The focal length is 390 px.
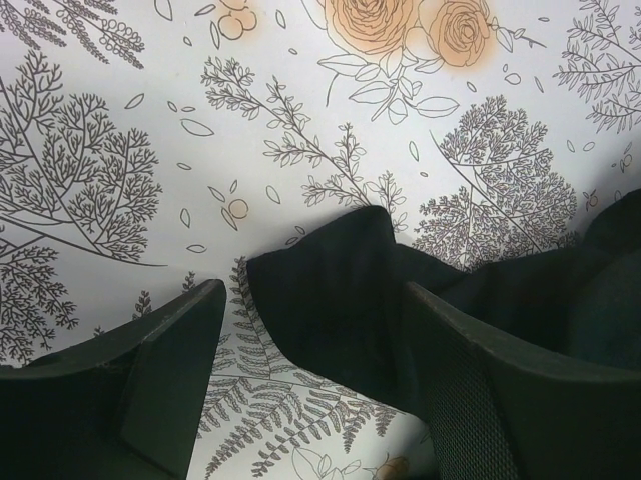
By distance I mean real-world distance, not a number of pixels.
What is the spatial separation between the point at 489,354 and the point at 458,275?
11.0 cm

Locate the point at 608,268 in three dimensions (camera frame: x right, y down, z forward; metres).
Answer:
(0.123, 0.010, 0.162)

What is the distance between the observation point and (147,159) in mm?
134

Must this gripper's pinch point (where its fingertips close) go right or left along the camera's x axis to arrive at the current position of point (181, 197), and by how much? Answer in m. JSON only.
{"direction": "left", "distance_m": 0.045}

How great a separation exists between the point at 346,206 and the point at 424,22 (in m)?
0.078

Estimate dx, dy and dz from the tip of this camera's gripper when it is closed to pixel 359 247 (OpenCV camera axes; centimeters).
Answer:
(2.0, -1.6, 1.1)

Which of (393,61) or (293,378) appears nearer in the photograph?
(393,61)

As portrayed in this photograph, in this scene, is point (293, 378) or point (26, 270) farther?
point (293, 378)

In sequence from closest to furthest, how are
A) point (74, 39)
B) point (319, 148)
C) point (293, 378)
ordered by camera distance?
point (74, 39) < point (319, 148) < point (293, 378)

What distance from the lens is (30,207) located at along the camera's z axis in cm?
12.6

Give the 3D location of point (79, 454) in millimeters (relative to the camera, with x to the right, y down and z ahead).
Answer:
(-39, 36, 66)

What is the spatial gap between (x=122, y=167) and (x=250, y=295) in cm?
6.6

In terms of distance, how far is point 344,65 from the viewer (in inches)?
5.76

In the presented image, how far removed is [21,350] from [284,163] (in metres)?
0.114

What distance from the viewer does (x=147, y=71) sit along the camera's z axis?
0.127m

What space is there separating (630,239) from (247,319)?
0.174 meters

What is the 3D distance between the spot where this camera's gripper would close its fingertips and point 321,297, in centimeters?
1.3

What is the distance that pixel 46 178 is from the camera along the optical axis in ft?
0.412

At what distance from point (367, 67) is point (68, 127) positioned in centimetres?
10.6

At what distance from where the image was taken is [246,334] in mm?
161

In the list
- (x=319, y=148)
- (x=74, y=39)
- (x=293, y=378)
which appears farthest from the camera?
(x=293, y=378)

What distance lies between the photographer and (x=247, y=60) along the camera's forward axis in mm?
136

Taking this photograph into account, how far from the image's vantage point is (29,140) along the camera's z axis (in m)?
0.122

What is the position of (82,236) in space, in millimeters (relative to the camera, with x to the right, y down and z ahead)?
(-79, -2, 133)

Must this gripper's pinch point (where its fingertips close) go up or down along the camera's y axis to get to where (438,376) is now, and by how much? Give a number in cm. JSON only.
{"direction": "down", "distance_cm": 1.8}

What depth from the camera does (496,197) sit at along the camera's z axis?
7.21 inches

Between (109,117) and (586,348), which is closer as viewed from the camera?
(109,117)
